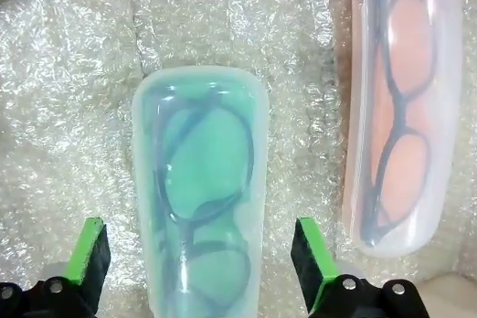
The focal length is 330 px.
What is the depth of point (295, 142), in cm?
17.0
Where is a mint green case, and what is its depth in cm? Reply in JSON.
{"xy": [201, 201], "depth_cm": 15.5}
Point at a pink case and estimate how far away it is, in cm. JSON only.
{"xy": [399, 100], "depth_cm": 15.0}
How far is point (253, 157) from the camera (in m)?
0.17
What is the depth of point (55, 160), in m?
0.16
